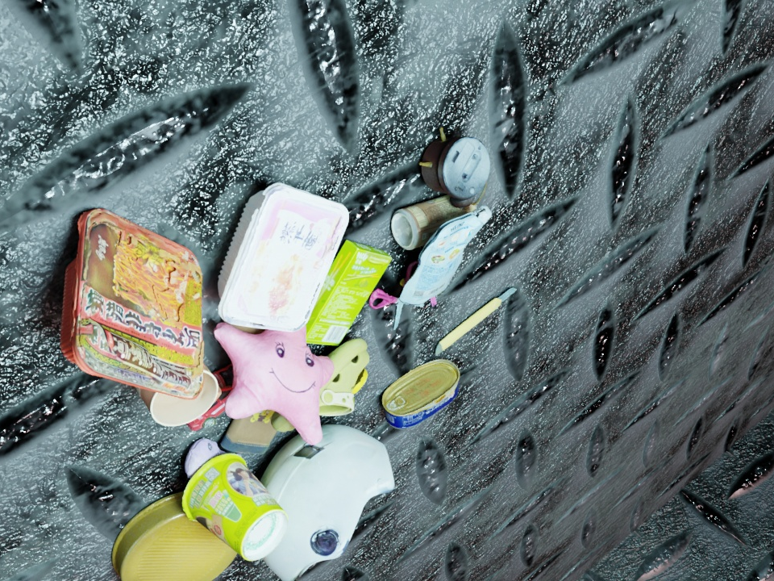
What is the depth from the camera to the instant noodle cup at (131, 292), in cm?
78.1
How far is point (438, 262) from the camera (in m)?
1.02
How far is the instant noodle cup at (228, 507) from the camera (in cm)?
102.6
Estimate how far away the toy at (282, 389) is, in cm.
95.3
